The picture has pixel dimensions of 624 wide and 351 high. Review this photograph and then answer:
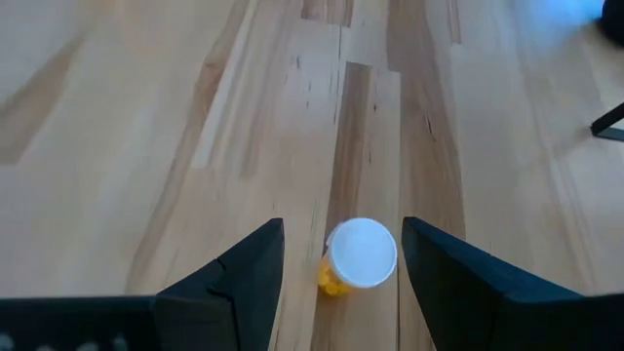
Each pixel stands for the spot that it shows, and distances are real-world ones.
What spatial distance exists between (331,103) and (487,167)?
12.0 cm

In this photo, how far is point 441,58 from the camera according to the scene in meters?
0.27

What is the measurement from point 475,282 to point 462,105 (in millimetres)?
211

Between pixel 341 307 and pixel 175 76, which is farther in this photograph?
pixel 175 76

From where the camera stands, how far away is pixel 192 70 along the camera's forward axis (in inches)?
8.83

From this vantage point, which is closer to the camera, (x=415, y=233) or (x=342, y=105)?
(x=415, y=233)

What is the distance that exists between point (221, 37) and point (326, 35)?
0.08m

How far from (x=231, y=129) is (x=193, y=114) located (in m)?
0.03

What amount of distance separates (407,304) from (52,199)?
0.20m

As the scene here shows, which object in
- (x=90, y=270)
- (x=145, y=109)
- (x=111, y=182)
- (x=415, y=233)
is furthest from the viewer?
(x=145, y=109)

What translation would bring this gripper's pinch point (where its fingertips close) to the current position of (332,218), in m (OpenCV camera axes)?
(-0.002, 0.007, 0.080)

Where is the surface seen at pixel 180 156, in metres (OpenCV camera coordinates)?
(-0.085, -0.012, 0.194)

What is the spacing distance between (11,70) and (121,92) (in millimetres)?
70

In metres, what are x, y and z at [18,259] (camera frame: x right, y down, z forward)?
(-0.150, 0.042, 0.156)

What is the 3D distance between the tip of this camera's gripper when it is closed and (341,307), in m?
0.08

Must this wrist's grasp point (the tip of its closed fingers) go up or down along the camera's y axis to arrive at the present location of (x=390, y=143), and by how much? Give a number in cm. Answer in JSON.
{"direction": "up", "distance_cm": 4.1}

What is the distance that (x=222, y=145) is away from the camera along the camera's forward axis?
20.1cm

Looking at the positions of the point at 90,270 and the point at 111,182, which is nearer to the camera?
the point at 90,270

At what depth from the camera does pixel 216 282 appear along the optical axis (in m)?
0.06

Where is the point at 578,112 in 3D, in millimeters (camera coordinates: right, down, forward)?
(215, -53, 259)

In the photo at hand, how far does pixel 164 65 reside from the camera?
223mm

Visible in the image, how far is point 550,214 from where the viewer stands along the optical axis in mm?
212

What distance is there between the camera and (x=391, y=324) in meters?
0.17

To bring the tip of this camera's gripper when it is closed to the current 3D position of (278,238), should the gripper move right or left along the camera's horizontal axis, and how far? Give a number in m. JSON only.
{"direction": "left", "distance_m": 0.022}

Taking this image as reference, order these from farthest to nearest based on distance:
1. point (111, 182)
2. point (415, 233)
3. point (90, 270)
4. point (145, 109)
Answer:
point (145, 109), point (111, 182), point (90, 270), point (415, 233)

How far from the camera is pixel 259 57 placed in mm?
239

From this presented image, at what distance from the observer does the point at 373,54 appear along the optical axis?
0.26 m
